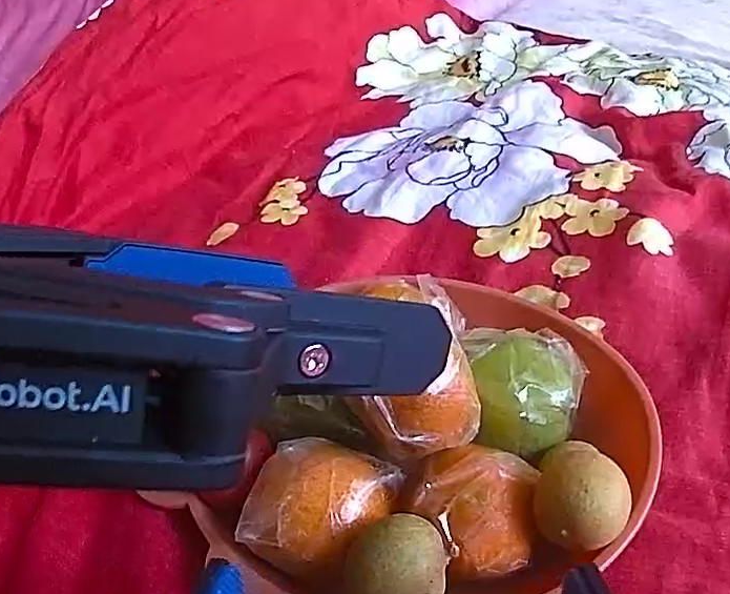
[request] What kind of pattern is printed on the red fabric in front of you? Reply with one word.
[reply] Floral
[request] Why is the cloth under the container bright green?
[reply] It's red, not green.
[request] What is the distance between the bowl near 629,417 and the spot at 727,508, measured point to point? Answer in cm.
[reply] 4.1 cm
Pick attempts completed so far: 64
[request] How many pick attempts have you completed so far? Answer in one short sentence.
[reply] I have completed 64 pick attempts so far.
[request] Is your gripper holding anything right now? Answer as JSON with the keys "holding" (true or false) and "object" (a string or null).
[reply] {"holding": false, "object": null}
